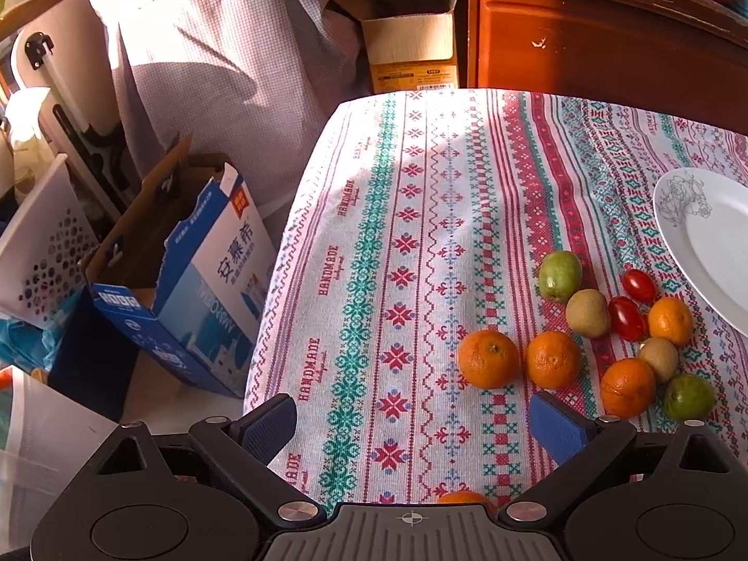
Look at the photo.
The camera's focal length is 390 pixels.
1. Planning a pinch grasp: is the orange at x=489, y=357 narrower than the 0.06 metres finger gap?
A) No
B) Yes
B
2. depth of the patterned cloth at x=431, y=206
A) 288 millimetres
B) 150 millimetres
A
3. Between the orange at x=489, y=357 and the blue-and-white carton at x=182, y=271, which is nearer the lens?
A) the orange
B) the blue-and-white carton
A
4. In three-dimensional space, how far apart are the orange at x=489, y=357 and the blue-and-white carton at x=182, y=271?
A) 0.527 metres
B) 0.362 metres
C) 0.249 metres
B
